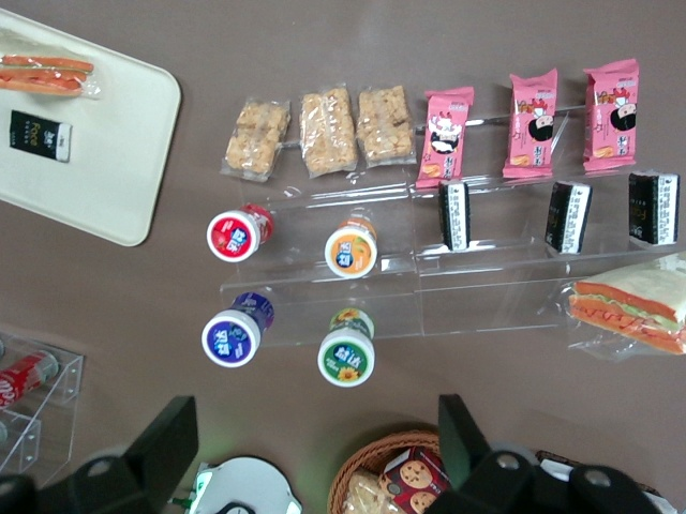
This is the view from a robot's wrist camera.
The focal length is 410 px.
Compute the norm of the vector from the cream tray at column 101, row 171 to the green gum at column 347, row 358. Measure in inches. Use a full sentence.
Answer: The real-world distance between the cream tray at column 101, row 171 and the green gum at column 347, row 358 is approximately 19 in.
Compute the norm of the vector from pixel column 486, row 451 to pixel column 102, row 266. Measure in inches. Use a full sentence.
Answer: The real-world distance between pixel column 486, row 451 and pixel column 102, row 266 is approximately 27 in.
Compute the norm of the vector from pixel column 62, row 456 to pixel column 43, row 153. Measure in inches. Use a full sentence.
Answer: The real-world distance between pixel column 62, row 456 and pixel column 43, row 153 is approximately 21 in.
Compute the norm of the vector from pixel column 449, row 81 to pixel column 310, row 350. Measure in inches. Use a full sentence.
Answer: The real-world distance between pixel column 449, row 81 and pixel column 310, row 350 is approximately 17 in.
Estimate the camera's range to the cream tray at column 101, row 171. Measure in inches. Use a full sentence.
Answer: The distance from the camera to the cream tray at column 101, row 171 is 24 in.
